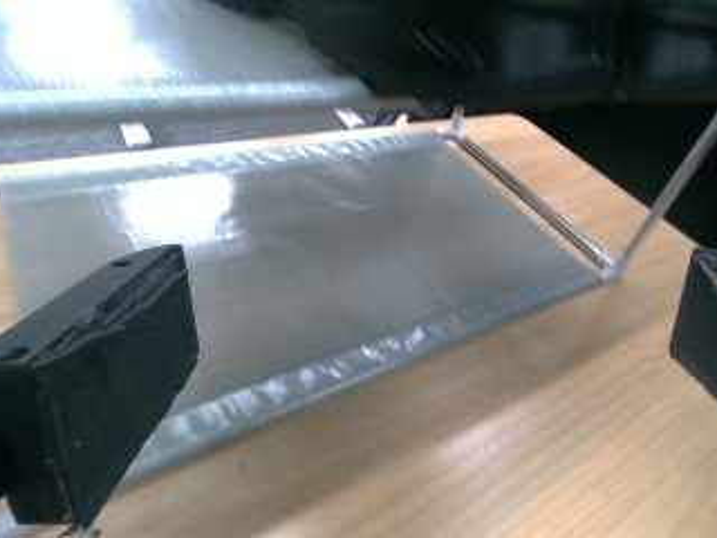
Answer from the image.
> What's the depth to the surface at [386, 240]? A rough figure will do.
I'd estimate 42 cm.
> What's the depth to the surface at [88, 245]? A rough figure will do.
I'd estimate 36 cm.
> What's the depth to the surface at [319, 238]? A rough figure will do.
I'd estimate 41 cm.
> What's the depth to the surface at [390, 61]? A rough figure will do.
I'd estimate 18 cm.
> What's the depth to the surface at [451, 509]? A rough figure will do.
I'd estimate 26 cm.
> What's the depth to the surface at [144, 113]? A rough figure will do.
I'd estimate 15 cm.
